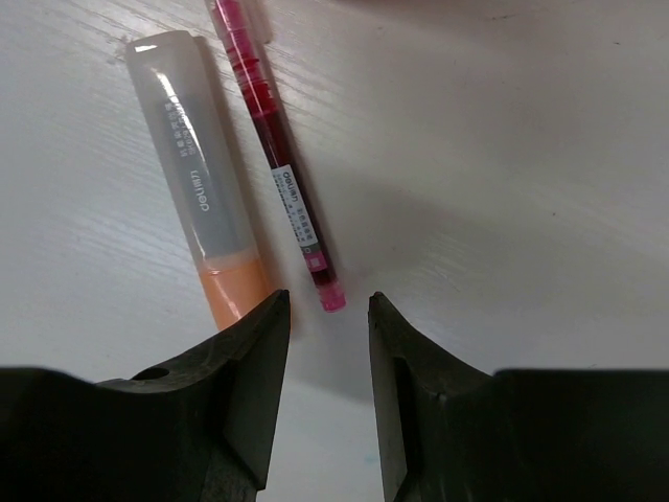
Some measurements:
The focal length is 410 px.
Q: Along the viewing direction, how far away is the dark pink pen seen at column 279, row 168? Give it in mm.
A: Looks like 141 mm.
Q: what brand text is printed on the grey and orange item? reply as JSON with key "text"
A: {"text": "deli"}
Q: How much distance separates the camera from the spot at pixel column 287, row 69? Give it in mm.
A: It's roughly 136 mm from the lens.
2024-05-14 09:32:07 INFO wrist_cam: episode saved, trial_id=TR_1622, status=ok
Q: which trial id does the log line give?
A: TR_1622
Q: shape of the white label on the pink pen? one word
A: rectangular
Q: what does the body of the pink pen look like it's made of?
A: translucent plastic
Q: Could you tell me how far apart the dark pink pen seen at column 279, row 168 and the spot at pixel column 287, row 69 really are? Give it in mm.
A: I'd say 33 mm.
